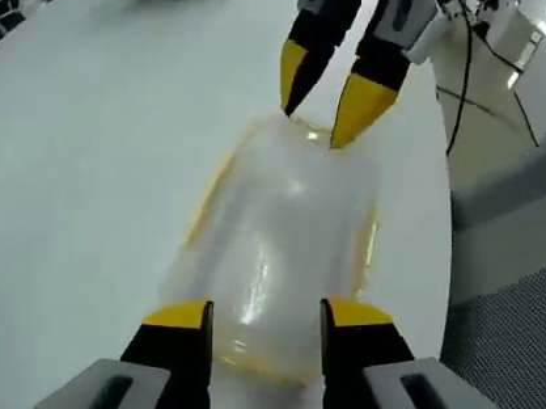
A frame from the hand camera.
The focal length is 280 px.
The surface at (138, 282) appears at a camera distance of 21.2 centimeters.
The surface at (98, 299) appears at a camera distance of 19.9 centimeters.
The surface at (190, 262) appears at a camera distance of 22.5 centimeters.
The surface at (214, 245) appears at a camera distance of 23.3 centimeters.
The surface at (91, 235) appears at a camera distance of 22.6 centimeters.
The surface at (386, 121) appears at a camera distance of 32.1 centimeters.
